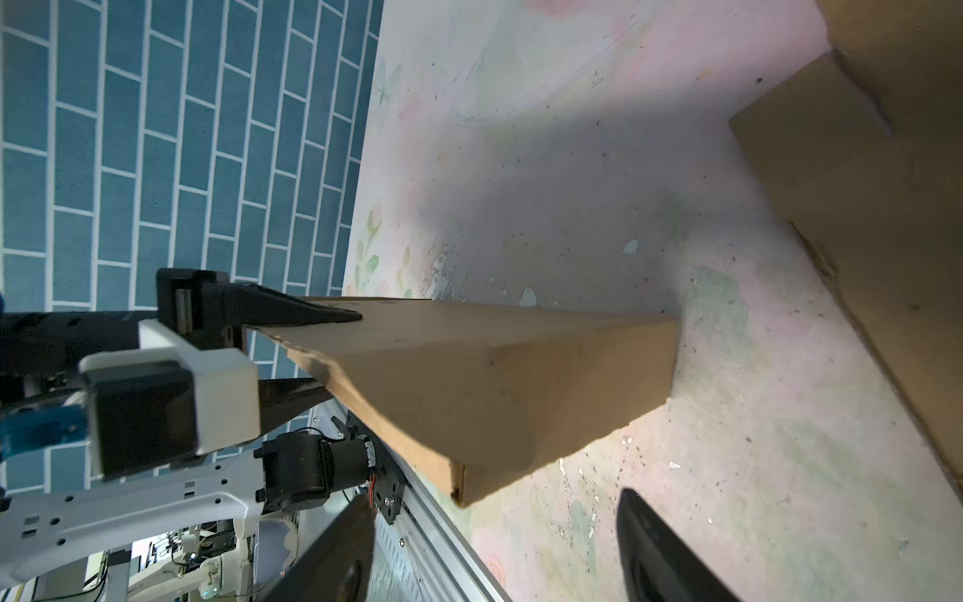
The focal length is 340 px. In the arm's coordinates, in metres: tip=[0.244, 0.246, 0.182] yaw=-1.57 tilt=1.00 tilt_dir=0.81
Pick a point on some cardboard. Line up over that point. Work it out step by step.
Cardboard: pixel (559, 392)
Going straight down, the gripper lands at: (696, 433)
Gap right in the picture ≈ -0.011 m
Gap up in the picture ≈ 0.028 m
Picture right, in the arm's axes = (cos(yaw), sin(yaw)) = (cos(-1.57), sin(-1.57)) = (0.001, -1.000)
Picture up, in the arm's axes = (-sin(yaw), cos(yaw)) = (1.000, 0.001)
Move = gap right · picture right + gap up · picture up = -0.011 · (0.001, -1.000) + 0.028 · (1.000, 0.001) = (0.028, 0.011) m
New position = tip + move = (0.244, 0.246) + (0.028, 0.011) = (0.272, 0.257) m
Distance to move = √(0.028² + 0.011²) = 0.030 m
Lined up before the move (within 0.02 m)? 0.030 ≥ 0.02, so no
